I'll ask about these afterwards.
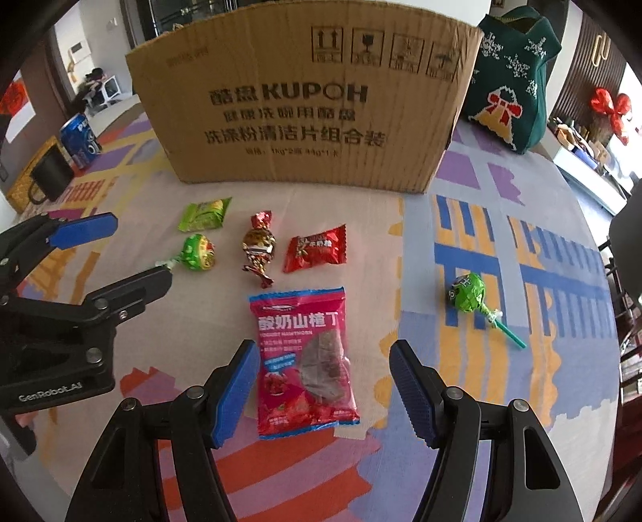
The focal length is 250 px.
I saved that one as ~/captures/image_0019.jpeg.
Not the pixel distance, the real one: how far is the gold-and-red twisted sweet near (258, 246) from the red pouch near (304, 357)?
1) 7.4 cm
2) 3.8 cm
1) 7.4 cm

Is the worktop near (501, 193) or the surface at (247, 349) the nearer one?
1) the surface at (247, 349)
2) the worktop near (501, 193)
1) the surface at (247, 349)

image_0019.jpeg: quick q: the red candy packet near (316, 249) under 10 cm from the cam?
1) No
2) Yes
1) No

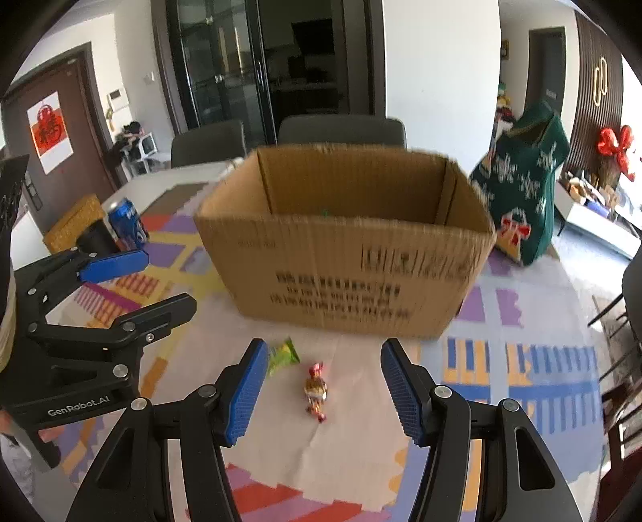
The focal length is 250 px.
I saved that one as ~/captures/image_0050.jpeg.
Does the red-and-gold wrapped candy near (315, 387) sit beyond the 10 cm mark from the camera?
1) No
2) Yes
2) Yes

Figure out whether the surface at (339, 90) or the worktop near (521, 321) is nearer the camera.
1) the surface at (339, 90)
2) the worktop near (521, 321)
2) the worktop near (521, 321)

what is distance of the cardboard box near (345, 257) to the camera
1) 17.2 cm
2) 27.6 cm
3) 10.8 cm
1) 17.2 cm

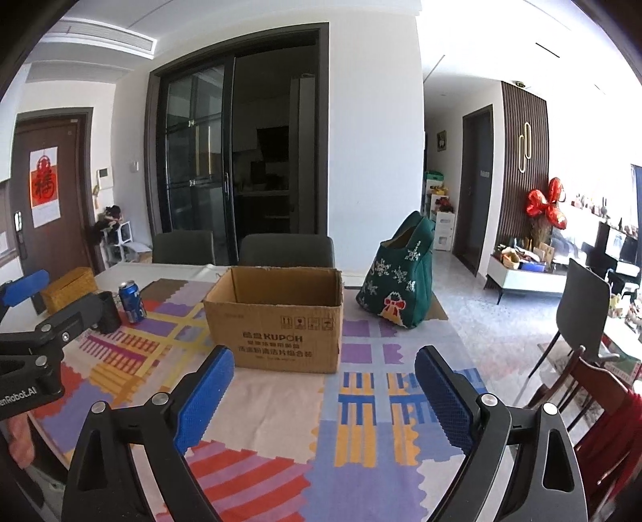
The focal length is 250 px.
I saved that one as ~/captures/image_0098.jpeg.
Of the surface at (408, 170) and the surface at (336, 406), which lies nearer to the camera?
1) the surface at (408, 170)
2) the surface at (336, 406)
2) the surface at (336, 406)

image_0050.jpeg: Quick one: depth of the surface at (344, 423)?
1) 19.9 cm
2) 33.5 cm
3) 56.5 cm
1) 19.9 cm

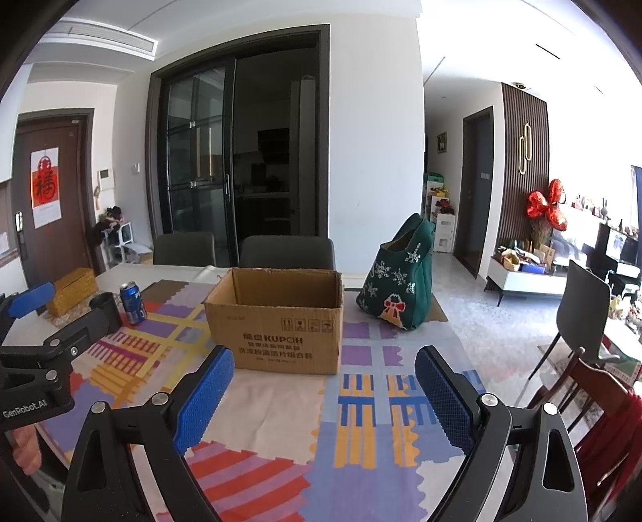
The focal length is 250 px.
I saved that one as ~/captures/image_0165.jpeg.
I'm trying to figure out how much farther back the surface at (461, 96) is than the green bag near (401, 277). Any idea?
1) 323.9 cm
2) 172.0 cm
2) 172.0 cm

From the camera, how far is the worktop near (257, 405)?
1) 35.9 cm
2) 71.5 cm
1) 35.9 cm

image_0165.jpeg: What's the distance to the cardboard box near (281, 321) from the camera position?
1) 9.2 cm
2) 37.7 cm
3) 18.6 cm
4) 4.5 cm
2) 37.7 cm

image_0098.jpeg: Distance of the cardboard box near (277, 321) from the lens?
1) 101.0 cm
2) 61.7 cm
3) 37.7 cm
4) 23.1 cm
3) 37.7 cm

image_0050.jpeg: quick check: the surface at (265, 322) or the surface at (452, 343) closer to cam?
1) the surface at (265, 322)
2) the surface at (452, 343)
2) the surface at (452, 343)

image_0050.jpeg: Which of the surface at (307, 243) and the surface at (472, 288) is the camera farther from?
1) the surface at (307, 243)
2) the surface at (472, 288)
2) the surface at (472, 288)

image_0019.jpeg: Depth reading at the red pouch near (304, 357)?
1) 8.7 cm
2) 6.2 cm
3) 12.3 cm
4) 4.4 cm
3) 12.3 cm

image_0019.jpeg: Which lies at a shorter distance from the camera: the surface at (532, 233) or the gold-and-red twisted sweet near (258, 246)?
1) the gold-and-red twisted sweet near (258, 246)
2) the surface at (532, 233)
1) the gold-and-red twisted sweet near (258, 246)

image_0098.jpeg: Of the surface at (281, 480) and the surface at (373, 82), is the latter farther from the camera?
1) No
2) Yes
2) Yes

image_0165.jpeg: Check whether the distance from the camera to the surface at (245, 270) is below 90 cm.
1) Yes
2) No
1) Yes

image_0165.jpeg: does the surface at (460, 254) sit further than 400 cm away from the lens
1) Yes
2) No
2) No

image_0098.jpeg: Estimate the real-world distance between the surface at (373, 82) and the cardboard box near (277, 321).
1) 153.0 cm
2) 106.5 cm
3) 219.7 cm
1) 153.0 cm

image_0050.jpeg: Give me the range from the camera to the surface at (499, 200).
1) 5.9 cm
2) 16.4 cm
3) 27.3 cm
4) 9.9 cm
3) 27.3 cm

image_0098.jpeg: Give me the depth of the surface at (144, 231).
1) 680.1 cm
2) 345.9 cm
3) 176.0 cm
3) 176.0 cm

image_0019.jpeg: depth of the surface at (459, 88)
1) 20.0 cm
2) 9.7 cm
2) 9.7 cm

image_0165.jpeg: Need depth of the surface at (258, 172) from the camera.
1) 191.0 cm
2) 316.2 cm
2) 316.2 cm

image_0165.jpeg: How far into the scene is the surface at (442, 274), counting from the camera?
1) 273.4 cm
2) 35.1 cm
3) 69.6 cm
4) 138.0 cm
1) 273.4 cm

